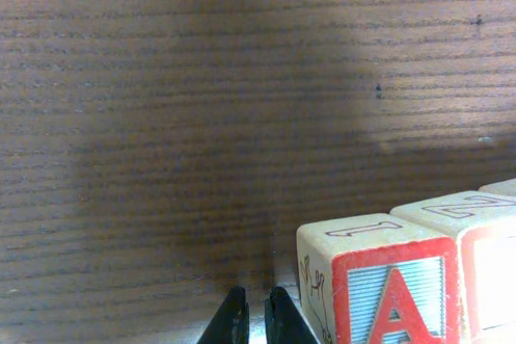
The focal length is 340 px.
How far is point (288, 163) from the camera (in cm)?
9.8
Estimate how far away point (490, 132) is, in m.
0.11
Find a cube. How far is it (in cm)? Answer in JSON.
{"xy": [512, 233], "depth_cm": 7.6}
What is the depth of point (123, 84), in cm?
9.0
